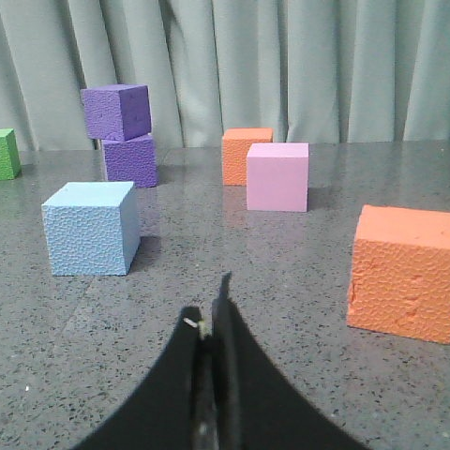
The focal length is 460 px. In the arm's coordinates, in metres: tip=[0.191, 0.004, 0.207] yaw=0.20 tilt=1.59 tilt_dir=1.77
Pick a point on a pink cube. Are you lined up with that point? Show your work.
Pink cube: pixel (276, 166)
Where the gripper would land if it went straight down: below the image
Gap right in the image ≈ 0.065 m
Gap up in the image ≈ 0.354 m
Image right, in the arm's axes = (cos(yaw), sin(yaw)) = (cos(0.20), sin(0.20)) = (0.980, 0.199)
Image up, in the arm's axes = (-sin(yaw), cos(yaw)) = (-0.199, 0.980)
Move = gap right * image right + gap up * image up = 0.065 * (0.980, 0.199) + 0.354 * (-0.199, 0.980) = (-0.007, 0.360) m
Target = tip + move = (0.191, 0.004) + (-0.007, 0.360) = (0.184, 0.364) m
Length of the move = sqrt((-0.007)^2 + 0.360^2) = 0.360 m
Lined up (within 0.02 m)? 0.360 >= 0.02, so no
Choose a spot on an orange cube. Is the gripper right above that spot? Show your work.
Orange cube: pixel (409, 252)
Where the gripper would land if it went straight down: below the image
Gap right in the image ≈ 0.108 m
Gap up in the image ≈ 0.139 m
Image right, in the arm's axes = (cos(yaw), sin(yaw)) = (cos(0.20), sin(0.20)) = (0.980, 0.199)
Image up, in the arm's axes = (-sin(yaw), cos(yaw)) = (-0.199, 0.980)
Move = gap right * image right + gap up * image up = 0.108 * (0.980, 0.199) + 0.139 * (-0.199, 0.980) = (0.078, 0.158) m
Target = tip + move = (0.191, 0.004) + (0.078, 0.158) = (0.269, 0.162) m
Length of the move = sqrt(0.078^2 + 0.158^2) = 0.176 m
Lined up (within 0.02 m)? 0.176 >= 0.02, so no
